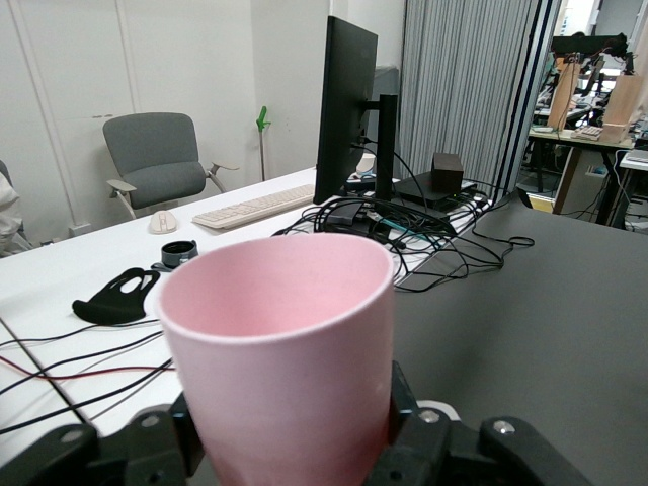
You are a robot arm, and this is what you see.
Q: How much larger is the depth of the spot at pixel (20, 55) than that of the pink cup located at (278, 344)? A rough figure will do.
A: 1.5 metres
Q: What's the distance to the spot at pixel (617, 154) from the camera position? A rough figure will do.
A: 2.1 metres
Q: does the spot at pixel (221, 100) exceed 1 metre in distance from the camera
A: yes
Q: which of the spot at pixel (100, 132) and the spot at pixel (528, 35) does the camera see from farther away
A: the spot at pixel (100, 132)
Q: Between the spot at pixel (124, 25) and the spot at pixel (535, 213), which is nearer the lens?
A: the spot at pixel (535, 213)
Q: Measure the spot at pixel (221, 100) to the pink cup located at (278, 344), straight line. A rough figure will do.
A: 2.6 metres
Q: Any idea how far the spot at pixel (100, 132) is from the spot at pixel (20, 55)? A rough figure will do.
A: 0.4 metres
